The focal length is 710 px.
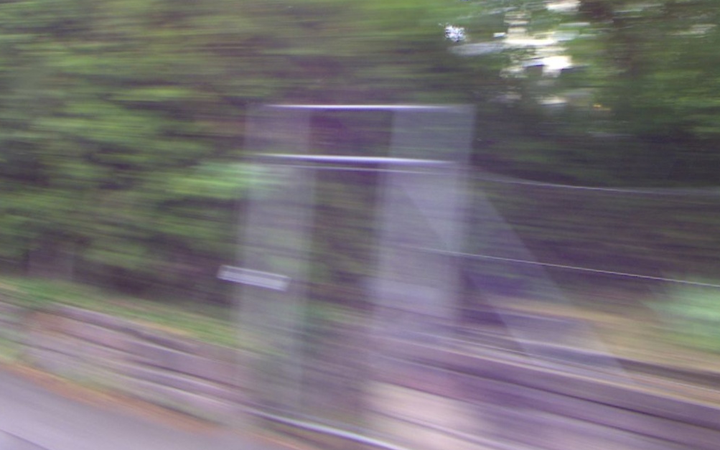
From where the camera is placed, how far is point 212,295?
5312mm

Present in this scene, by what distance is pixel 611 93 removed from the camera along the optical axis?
9.35 metres

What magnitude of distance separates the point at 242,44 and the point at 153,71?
0.69 metres

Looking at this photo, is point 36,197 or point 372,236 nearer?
point 36,197

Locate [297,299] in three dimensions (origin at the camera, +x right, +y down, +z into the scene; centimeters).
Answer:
(-49, 57, 562)

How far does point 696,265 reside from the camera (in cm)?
919

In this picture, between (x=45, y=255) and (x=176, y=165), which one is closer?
(x=176, y=165)

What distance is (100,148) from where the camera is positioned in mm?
5676

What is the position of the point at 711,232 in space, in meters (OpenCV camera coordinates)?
(4.62, 0.09, 9.23)

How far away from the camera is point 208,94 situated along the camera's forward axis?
537 centimetres

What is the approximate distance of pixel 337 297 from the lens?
238 inches

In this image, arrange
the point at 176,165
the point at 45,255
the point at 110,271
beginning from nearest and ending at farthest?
the point at 176,165 < the point at 110,271 < the point at 45,255

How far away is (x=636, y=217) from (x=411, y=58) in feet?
12.9

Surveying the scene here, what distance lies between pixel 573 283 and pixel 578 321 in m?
2.02

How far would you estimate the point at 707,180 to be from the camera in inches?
361

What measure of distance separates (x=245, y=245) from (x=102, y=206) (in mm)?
1230

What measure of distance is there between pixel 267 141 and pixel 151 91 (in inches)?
35.9

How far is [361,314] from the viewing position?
20.0 ft

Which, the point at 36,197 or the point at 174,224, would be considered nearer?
the point at 174,224

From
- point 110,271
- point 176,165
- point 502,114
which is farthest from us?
point 502,114

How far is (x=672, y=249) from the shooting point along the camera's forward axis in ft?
30.0

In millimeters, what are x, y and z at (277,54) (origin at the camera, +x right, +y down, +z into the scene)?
(-599, -1199, 5180)

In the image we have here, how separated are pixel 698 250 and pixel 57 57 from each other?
7.81m
